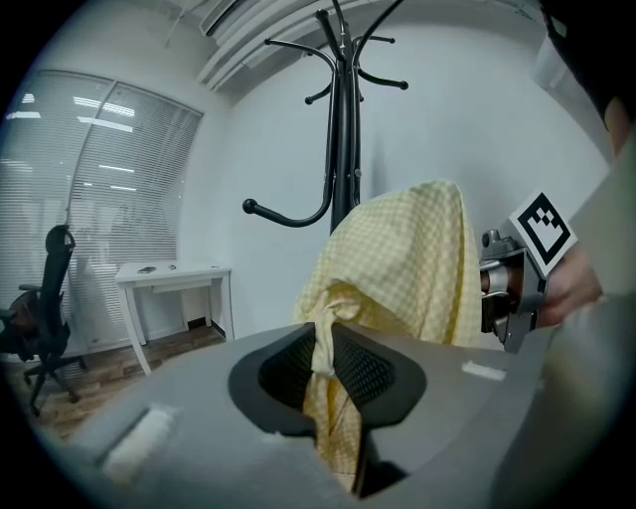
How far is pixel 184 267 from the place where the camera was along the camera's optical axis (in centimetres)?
90.1

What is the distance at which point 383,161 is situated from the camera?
0.545 meters

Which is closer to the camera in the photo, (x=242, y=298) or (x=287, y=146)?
(x=287, y=146)

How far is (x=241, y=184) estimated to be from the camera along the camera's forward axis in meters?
1.019

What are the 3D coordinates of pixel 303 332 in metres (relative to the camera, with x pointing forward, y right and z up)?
(0.092, -0.011, -0.055)

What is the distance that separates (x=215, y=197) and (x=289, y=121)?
3.299 ft

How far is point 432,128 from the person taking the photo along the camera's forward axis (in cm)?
42.7

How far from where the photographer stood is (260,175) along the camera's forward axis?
908 millimetres

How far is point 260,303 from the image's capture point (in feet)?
3.039

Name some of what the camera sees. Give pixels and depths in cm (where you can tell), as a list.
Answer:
- fabric (398, 267)
- black coat stand (343, 130): 19.2 cm
- white desk (173, 282)
- office chair (44, 297)

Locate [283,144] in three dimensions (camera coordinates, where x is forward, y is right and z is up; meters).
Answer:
(0.810, -0.223, 0.655)

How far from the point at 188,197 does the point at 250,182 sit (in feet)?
2.685

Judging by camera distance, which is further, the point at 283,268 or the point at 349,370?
the point at 283,268

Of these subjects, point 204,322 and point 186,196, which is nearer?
point 186,196

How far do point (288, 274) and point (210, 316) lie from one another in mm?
1329

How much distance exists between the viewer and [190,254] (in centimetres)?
121.8

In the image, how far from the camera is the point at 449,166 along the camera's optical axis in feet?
1.371

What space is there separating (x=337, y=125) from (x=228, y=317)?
1.457 m
